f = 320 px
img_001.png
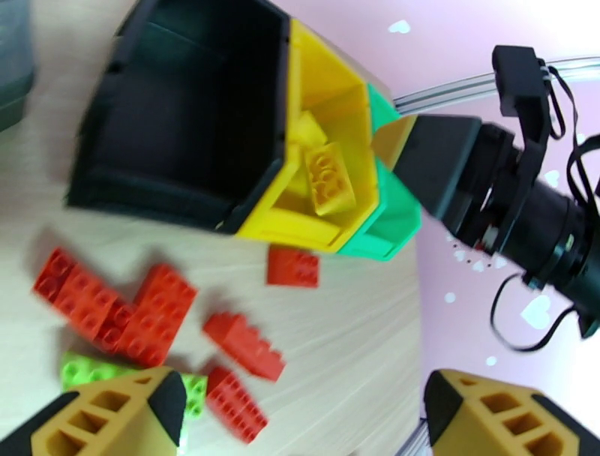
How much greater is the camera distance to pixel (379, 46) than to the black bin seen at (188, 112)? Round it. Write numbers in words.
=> twenty-two centimetres
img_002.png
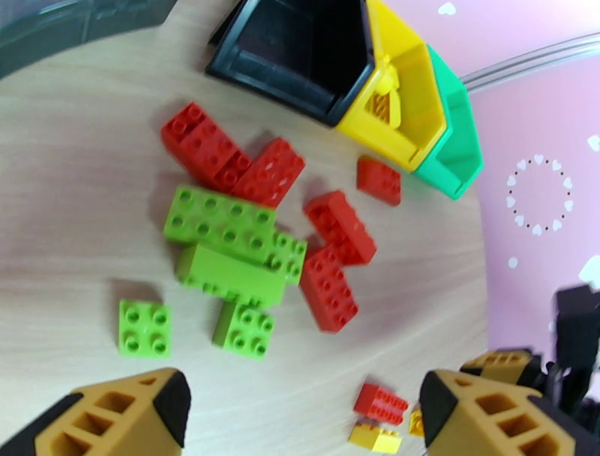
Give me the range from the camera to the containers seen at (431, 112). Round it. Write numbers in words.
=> thirty-one centimetres
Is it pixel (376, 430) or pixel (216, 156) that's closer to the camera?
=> pixel (216, 156)
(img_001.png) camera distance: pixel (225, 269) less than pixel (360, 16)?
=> yes
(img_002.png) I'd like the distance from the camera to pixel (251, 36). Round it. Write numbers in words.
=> twenty-five centimetres
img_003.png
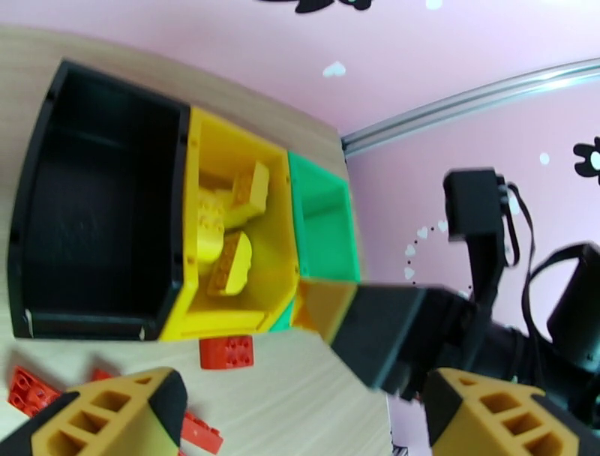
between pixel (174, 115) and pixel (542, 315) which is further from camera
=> pixel (542, 315)
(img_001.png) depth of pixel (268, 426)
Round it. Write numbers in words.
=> twenty-five centimetres
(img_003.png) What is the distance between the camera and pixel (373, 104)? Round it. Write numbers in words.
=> fifty-four centimetres
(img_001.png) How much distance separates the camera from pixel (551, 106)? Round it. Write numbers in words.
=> forty-three centimetres
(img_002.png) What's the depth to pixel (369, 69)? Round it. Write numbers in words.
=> twenty-two centimetres
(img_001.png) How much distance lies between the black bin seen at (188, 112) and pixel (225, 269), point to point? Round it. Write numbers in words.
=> thirteen centimetres
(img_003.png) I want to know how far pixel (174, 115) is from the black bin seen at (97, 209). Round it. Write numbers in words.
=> ten centimetres
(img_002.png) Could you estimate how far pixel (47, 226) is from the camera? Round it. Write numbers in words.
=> fourteen centimetres
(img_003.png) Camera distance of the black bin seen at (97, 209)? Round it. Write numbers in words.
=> twenty-two centimetres
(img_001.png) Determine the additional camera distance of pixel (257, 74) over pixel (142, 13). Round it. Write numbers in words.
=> ten centimetres
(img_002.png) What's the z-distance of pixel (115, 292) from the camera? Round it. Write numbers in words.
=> sixteen centimetres
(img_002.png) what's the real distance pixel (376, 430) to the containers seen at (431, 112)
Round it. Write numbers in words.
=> thirty-three centimetres
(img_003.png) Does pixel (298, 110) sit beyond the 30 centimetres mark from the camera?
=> yes
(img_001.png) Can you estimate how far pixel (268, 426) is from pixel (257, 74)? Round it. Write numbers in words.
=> thirty centimetres
